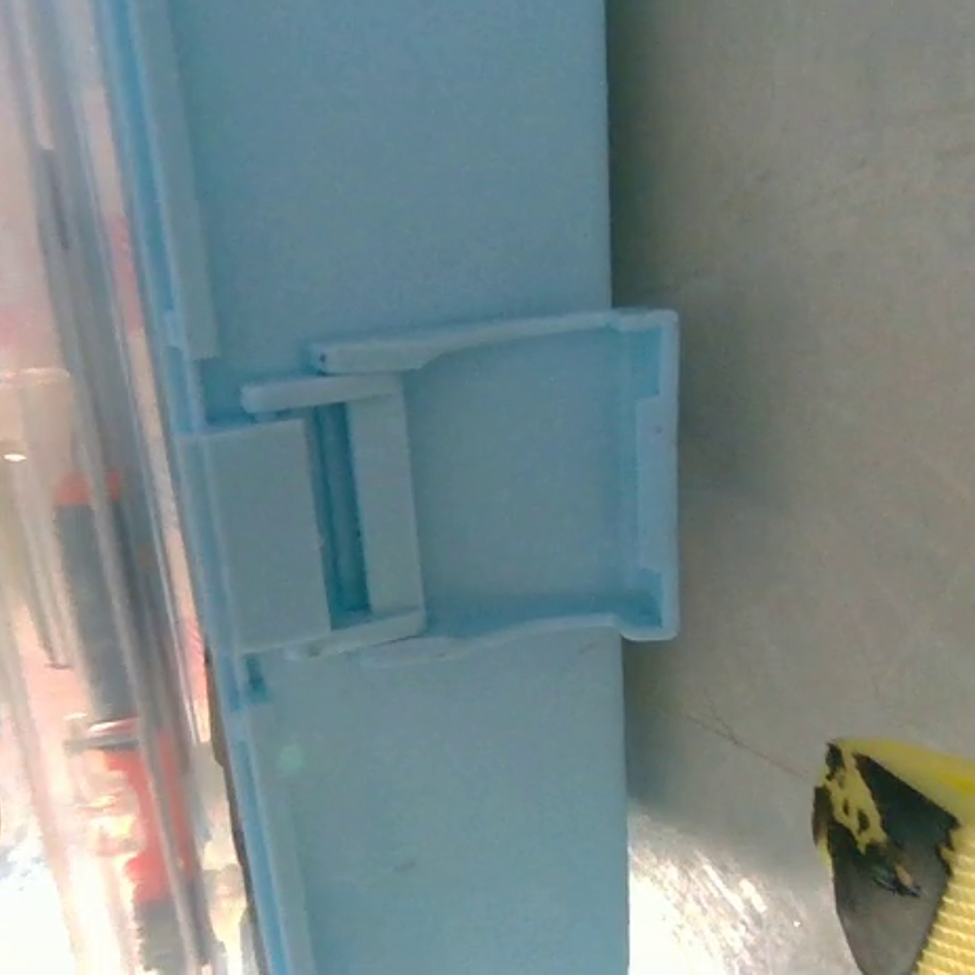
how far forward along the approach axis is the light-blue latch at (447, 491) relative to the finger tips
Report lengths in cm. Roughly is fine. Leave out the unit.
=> 3
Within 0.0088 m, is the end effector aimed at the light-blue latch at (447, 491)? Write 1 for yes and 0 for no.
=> 0
